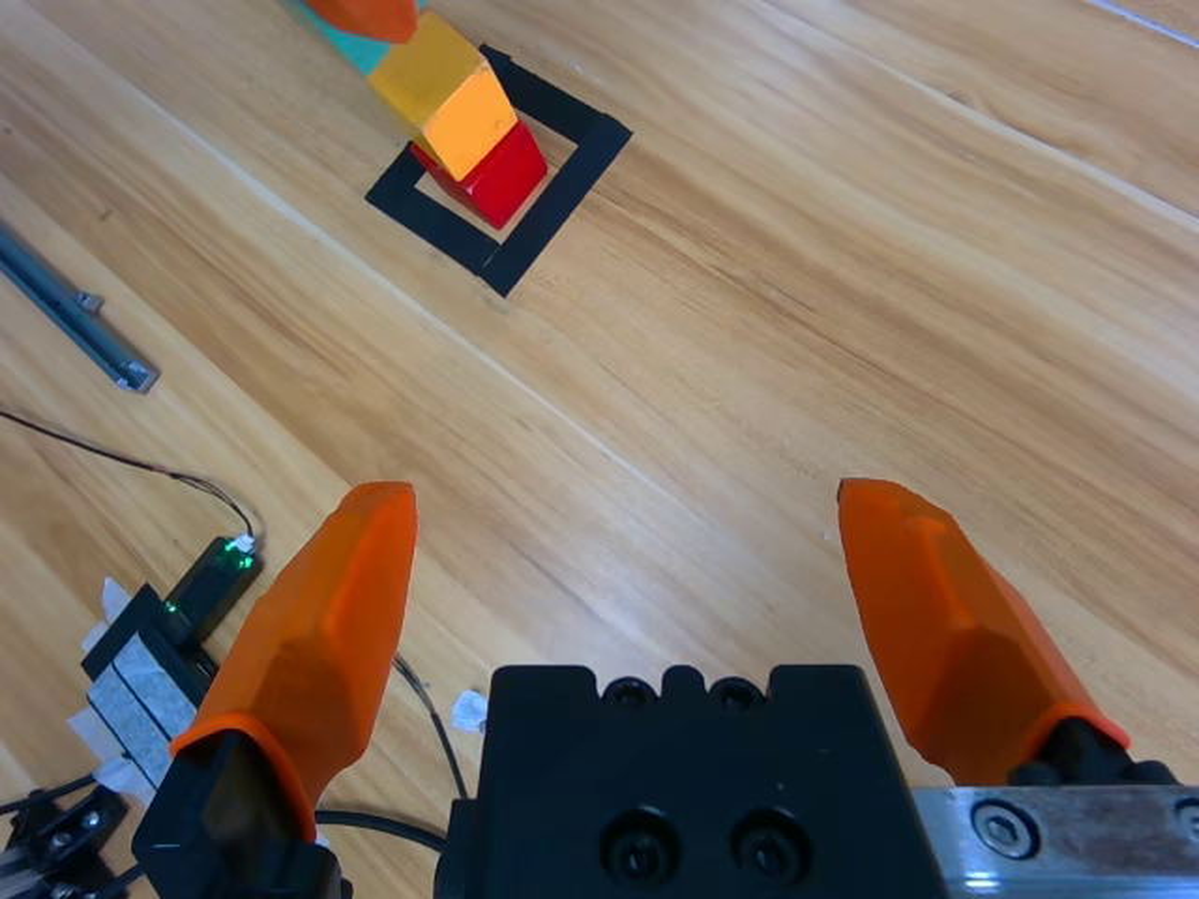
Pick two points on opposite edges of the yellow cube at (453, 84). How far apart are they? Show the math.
Real size ≈ 4.1 cm
Edges: (408, 132), (481, 56)
Size in pixels = √((481 − 408)² + (132 − 56)²) = 105 px
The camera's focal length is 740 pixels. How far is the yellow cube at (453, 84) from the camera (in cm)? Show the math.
Distance from the camera = focal length × real size ÷ size in pixels = 740 × 4.1 ÷ 105 = 28.9 cm
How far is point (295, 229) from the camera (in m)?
0.392
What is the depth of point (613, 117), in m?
0.360
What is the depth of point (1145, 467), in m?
0.286
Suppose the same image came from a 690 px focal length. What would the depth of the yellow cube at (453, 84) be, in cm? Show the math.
Distance from the camera = focal length × real size ÷ size in pixels = 690 × 4.1 ÷ 105 = 26.9 cm
